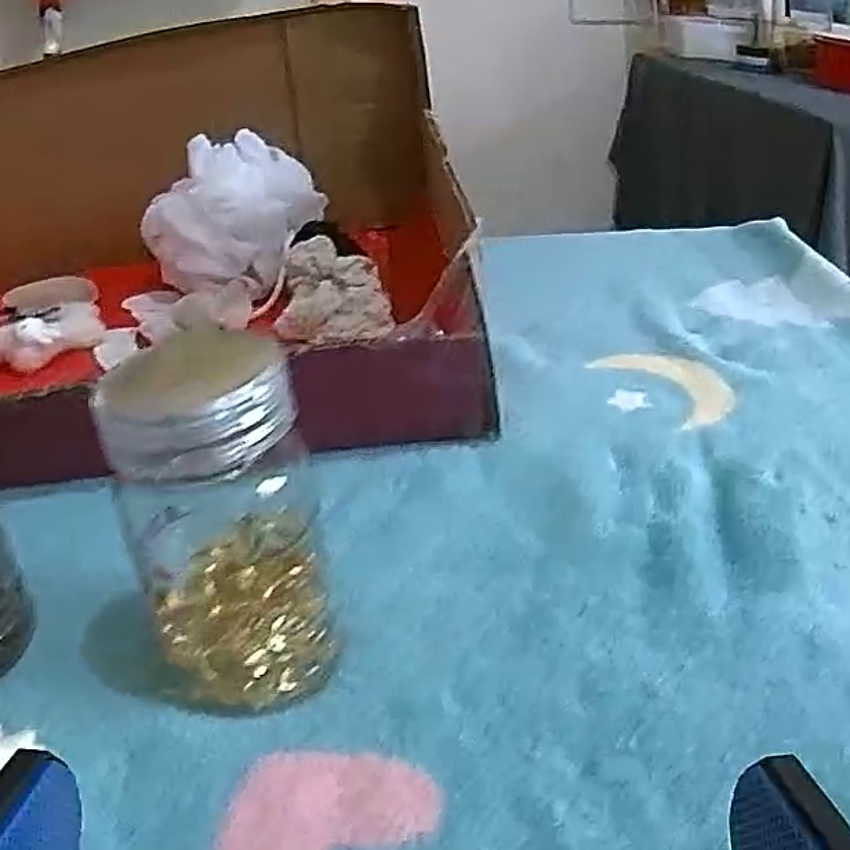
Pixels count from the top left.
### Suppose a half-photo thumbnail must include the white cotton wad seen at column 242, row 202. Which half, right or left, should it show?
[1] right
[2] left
[2]

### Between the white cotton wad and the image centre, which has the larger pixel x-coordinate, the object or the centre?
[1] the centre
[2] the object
[1]

